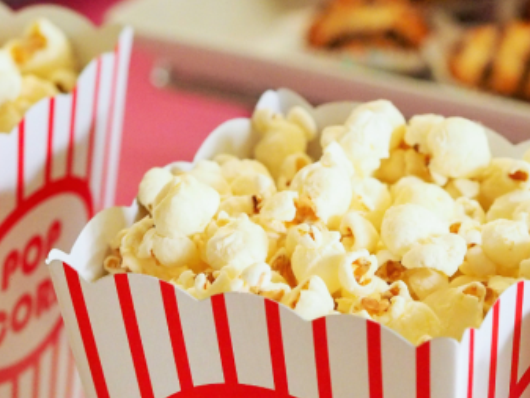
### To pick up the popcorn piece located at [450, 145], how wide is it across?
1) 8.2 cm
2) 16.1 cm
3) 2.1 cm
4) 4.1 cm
3

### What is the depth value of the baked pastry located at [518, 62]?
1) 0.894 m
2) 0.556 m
2

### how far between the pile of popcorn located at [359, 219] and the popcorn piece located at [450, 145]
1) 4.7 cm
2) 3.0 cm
2

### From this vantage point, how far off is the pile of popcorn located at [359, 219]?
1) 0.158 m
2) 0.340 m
2

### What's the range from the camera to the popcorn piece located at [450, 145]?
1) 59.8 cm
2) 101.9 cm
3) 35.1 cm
3

